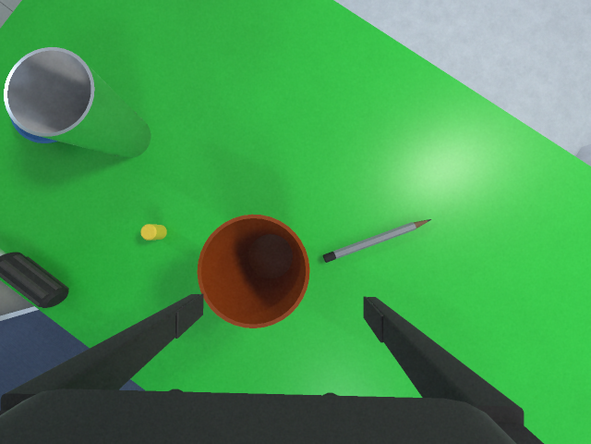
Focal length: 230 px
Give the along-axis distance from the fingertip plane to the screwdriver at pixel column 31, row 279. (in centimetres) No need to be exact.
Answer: 11
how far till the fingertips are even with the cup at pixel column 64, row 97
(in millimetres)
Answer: 85
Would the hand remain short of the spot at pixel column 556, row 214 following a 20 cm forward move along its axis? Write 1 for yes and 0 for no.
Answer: 0
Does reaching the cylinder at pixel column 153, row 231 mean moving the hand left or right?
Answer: left
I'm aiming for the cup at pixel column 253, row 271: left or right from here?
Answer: left
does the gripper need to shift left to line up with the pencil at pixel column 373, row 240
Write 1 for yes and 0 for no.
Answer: 0
